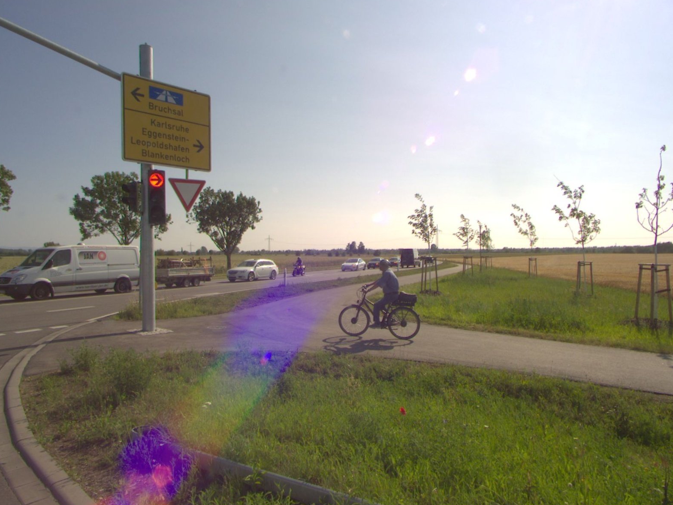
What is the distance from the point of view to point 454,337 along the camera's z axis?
9.72 metres

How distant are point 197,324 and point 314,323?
3006 millimetres

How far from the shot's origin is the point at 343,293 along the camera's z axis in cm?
2115

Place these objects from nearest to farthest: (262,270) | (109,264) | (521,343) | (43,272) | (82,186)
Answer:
(521,343) → (43,272) → (109,264) → (262,270) → (82,186)

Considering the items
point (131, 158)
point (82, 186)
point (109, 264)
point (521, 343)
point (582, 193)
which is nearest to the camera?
point (131, 158)

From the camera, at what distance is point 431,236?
70.7 ft

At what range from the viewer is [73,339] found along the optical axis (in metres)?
7.94

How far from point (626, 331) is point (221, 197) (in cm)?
4220

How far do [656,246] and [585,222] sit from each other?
30.4ft

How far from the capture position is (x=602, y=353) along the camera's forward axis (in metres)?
8.59

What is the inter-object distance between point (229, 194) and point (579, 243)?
35515mm

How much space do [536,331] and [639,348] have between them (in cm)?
212

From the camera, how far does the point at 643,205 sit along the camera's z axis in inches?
498

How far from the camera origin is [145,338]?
838 centimetres

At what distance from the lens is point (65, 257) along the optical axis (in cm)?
1860

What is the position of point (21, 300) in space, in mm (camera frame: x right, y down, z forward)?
(-12690, 1857, 16447)

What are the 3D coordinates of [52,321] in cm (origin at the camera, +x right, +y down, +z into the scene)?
(-713, 166, 1028)

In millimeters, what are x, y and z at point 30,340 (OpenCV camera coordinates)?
(-5861, 1612, 7814)

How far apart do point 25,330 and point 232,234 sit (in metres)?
38.5

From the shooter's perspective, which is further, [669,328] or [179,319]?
[669,328]

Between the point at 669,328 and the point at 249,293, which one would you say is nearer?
the point at 669,328

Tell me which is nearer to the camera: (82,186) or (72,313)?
(72,313)

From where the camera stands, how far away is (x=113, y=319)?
10804mm
